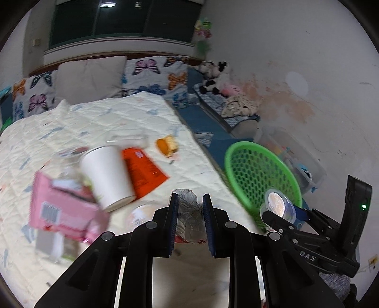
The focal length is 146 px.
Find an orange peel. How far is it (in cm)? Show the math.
Location: (167, 147)
Edges: (163, 137), (172, 155)
Span in pixels = √((172 - 163)² + (155 - 137)²) = 20 px
Actual span ≈ 4.3 cm
Depth = focal length × actual span / span in pixels = 146 × 4.3 / 20 = 31.4 cm
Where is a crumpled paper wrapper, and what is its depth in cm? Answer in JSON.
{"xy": [188, 213], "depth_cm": 11.4}
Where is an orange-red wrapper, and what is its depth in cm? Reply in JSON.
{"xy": [144, 171], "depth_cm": 25.1}
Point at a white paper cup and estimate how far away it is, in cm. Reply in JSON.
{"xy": [106, 175], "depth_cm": 17.4}
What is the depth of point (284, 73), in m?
0.72
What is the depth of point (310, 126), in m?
0.67
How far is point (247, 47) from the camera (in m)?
0.91
